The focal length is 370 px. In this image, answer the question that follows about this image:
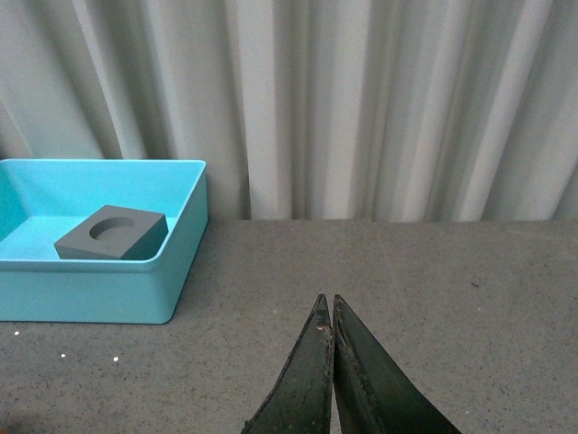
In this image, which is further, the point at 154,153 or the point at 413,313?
the point at 154,153

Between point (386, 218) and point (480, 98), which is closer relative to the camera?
point (480, 98)

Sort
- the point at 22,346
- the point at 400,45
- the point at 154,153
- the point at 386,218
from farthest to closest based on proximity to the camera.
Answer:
the point at 386,218 → the point at 154,153 → the point at 400,45 → the point at 22,346

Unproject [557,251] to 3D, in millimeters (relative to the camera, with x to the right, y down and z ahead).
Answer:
(390, 50, 524)

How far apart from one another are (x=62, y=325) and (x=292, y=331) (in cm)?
26.3

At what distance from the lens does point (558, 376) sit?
0.357 m

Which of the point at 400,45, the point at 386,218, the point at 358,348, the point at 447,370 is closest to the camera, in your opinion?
the point at 358,348

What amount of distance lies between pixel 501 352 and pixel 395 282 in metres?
0.138

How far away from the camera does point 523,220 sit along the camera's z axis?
1.984 ft

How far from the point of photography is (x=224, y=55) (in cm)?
50.5

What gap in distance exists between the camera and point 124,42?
49.7cm

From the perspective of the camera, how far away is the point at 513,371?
36.2 centimetres

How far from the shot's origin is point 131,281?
1.211ft

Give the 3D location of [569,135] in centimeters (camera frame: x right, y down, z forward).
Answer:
(39.5, -11.5, 51.2)

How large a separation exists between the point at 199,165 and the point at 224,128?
6.7cm

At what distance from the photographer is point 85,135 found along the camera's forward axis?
1.767ft

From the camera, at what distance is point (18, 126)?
20.55 inches

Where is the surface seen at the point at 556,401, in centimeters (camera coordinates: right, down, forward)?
(25.0, 17.2, 33.5)

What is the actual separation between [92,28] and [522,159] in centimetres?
63.4

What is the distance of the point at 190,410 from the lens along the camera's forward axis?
13.01 inches

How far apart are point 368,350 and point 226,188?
1.808ft

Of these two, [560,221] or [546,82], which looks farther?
[560,221]

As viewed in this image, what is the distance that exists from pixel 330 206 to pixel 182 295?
280 mm
